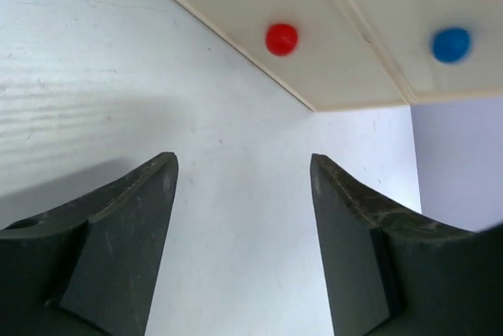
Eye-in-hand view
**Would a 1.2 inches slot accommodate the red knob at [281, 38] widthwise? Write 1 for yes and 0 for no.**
1

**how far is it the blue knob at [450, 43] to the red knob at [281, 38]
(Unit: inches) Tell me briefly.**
Roughly 3 inches in a straight line.

